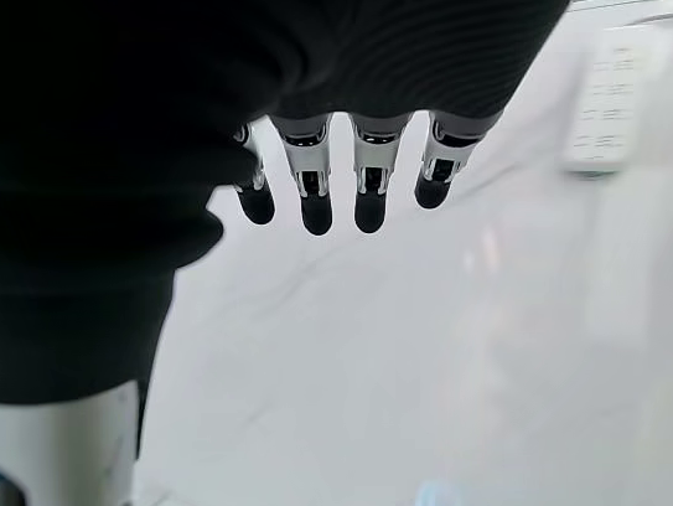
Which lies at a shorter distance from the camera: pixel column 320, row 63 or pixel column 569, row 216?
pixel column 320, row 63
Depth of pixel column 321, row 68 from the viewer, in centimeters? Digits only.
6.9
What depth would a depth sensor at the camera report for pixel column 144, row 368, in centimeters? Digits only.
6.3
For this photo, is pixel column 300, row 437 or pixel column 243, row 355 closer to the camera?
pixel column 300, row 437
